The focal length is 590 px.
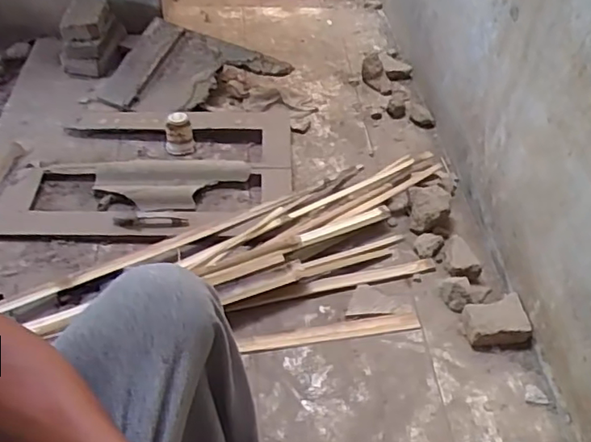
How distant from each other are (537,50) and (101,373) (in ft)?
2.76

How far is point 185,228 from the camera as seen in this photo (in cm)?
116.6

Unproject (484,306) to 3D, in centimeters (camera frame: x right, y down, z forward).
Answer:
(33.9, 15.3, 105.8)

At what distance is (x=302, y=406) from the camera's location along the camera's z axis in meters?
0.94

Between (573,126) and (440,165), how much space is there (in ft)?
1.38

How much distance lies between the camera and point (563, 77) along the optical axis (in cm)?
90.3

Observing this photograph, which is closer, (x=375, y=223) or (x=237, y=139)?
(x=375, y=223)

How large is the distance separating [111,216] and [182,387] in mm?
791

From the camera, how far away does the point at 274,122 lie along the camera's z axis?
1.44 metres

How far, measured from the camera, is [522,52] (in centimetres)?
102.7

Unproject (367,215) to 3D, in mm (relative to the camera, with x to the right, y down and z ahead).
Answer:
(150, -11, 1224)

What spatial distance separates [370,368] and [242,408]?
1.483ft

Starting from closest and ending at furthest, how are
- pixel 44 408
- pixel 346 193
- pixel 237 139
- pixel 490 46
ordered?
pixel 44 408, pixel 490 46, pixel 346 193, pixel 237 139

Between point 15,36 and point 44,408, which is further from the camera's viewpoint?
point 15,36

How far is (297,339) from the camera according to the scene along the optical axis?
101.6 centimetres

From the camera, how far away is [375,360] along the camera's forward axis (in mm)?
1006

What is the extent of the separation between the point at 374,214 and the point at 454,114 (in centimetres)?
35.7

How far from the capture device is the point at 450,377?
992 mm

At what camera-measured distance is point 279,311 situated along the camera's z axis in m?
1.06

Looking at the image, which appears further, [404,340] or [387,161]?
[387,161]

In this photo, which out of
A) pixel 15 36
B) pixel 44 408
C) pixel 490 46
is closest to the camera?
pixel 44 408

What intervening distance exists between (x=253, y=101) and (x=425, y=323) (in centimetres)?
77.4

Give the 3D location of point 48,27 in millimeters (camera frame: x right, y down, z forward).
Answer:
(-731, -573, 1744)
